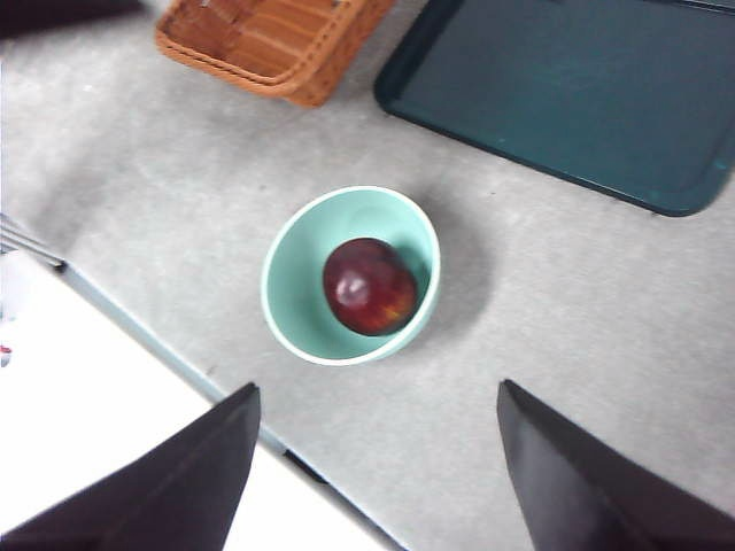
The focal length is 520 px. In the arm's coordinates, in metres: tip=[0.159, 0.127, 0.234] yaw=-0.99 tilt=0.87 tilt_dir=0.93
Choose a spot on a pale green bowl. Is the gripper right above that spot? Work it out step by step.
Pale green bowl: at (363, 211)
Going straight down, the gripper lands at: (513, 468)
Error right in the picture ≈ -0.079 m
Error up in the picture ≈ 0.167 m
Picture right, in the arm's axes = (cos(yaw), sin(yaw)) = (cos(-0.99), sin(-0.99)) = (0.549, -0.836)
Picture up, in the arm's axes = (-sin(yaw), cos(yaw)) = (0.836, 0.549)
Move = error right × picture right + error up × picture up = -0.079 × (0.549, -0.836) + 0.167 × (0.836, 0.549) = (0.096, 0.158) m
Goal = tip + move = (0.159, 0.127) + (0.096, 0.158) = (0.255, 0.285) m
Length of the move = √(0.096² + 0.158²) = 0.185 m
Lined up (within 0.02 m)? 0.185 ≥ 0.02, so no
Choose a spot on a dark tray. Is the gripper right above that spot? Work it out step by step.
Dark tray: at (609, 94)
Going straight down, the gripper lands at: (513, 468)
Error right in the picture ≈ 0.091 m
Error up in the picture ≈ 0.241 m
Picture right, in the arm's axes = (cos(yaw), sin(yaw)) = (cos(-0.99), sin(-0.99)) = (0.549, -0.836)
Picture up, in the arm's axes = (-sin(yaw), cos(yaw)) = (0.836, 0.549)
Move = error right × picture right + error up × picture up = 0.091 × (0.549, -0.836) + 0.241 × (0.836, 0.549) = (0.251, 0.056) m
Goal = tip + move = (0.159, 0.127) + (0.251, 0.056) = (0.410, 0.183) m
Length of the move = √(0.251² + 0.056²) = 0.257 m
Lined up (within 0.02 m)? 0.257 ≥ 0.02, so no
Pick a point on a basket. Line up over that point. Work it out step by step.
Basket: at (277, 48)
Going straight down, the gripper lands at: (513, 468)
Error right in the picture ≈ -0.176 m
Error up in the picture ≈ 0.371 m
Picture right, in the arm's axes = (cos(yaw), sin(yaw)) = (cos(-0.99), sin(-0.99)) = (0.549, -0.836)
Picture up, in the arm's axes = (-sin(yaw), cos(yaw)) = (0.836, 0.549)
Move = error right × picture right + error up × picture up = -0.176 × (0.549, -0.836) + 0.371 × (0.836, 0.549) = (0.214, 0.351) m
Goal = tip + move = (0.159, 0.127) + (0.214, 0.351) = (0.373, 0.478) m
Length of the move = √(0.214² + 0.351²) = 0.411 m
Already lined up (within 0.02 m)? 0.411 ≥ 0.02, so no
